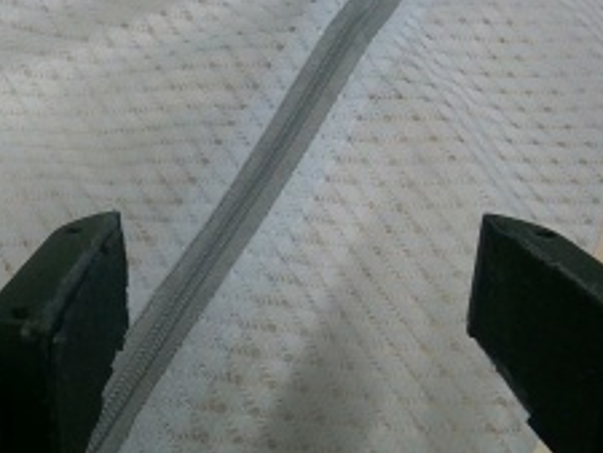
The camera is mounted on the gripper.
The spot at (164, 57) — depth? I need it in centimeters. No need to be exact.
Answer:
17 centimeters
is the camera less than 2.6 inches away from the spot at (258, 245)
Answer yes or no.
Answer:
No
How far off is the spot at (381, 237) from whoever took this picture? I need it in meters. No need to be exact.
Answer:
0.15 meters
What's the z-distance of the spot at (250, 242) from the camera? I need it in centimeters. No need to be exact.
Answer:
15 centimeters
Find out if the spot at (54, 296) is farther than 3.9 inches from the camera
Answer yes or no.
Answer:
No
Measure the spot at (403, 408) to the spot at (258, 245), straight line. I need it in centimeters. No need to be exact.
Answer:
5 centimeters
